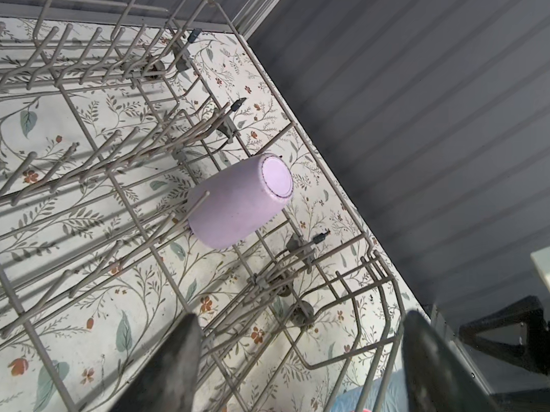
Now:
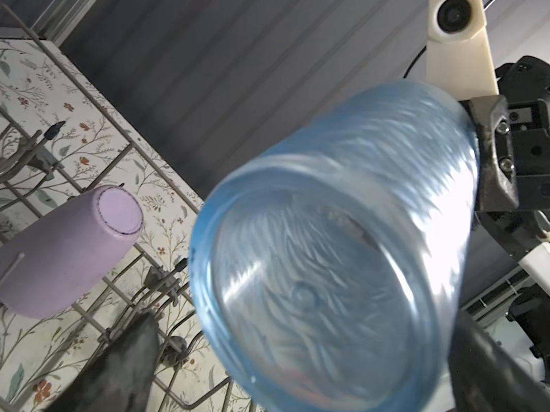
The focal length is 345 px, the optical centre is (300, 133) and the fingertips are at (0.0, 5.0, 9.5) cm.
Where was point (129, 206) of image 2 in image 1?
[285, 174]
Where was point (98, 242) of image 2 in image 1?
[258, 198]
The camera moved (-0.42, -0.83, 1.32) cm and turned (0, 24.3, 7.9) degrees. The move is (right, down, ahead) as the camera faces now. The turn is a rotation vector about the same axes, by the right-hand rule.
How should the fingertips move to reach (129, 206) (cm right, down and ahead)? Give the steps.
In image 1: (285, 174)
Lens distortion: small, but non-square pixels can throw off triangulation
Depth ≈ 31.1 cm
Right of the camera ≈ -15.5 cm
Down from the camera ≈ 6.1 cm
From the fingertips = (right, down, depth) − fingertips = (-15.5, 6.1, 31.1) − (0.0, 5.0, 9.5) = (-15.5, 1.1, 21.6) cm
Is that point where the fingertips would close? no
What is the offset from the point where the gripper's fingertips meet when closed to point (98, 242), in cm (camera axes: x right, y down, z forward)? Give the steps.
In image 1: (258, 198)
Lens distortion: small, but non-square pixels can throw off triangulation
Depth ≈ 27.9 cm
Right of the camera ≈ -16.4 cm
Down from the camera ≈ 8.3 cm
From the fingertips = (right, down, depth) − fingertips = (-16.4, 8.3, 27.9) − (0.0, 5.0, 9.5) = (-16.4, 3.3, 18.4) cm
Is that point where the fingertips would close? no
